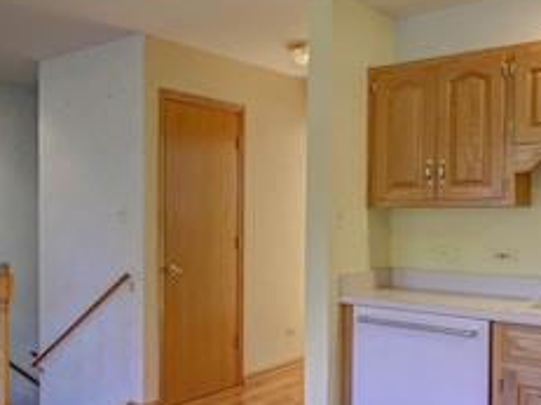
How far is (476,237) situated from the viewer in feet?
12.8

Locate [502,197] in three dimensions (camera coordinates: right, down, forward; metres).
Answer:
(1.04, -0.01, 3.50)

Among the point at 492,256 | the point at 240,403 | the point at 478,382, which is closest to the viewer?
the point at 478,382

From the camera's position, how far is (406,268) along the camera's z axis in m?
4.09

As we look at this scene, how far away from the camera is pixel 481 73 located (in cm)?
356

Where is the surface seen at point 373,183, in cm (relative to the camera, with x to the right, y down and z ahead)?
(51, -9, 383)

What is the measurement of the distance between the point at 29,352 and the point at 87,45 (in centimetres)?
311

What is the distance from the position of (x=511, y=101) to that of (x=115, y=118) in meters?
2.30

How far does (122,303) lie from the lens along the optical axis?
4295 mm

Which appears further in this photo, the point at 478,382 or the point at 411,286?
the point at 411,286

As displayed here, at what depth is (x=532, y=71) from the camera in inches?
136

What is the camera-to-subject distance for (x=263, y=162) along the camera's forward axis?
17.7 feet

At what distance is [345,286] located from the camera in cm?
362

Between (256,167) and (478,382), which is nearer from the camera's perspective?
(478,382)

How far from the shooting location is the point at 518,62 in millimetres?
3480

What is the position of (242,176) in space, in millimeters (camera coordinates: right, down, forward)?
(-254, -186, 5117)

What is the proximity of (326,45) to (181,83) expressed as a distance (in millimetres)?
1351

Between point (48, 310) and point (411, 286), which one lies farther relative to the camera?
point (48, 310)

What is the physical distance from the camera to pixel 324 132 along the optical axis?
3524mm

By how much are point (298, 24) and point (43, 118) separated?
6.57ft

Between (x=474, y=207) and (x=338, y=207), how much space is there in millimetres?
685

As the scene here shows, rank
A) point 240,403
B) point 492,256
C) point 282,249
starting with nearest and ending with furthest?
point 492,256 < point 240,403 < point 282,249

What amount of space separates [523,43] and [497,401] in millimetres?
1689
